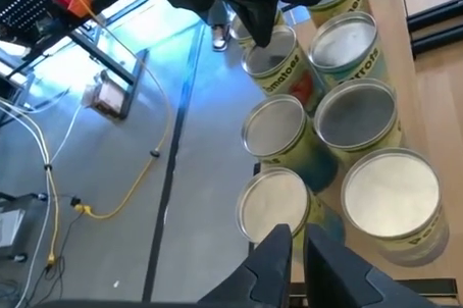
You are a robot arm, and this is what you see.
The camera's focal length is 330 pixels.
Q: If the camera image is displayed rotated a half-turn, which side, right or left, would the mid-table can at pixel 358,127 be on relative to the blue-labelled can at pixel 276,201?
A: left
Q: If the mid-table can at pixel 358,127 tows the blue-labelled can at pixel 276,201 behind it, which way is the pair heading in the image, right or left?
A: right
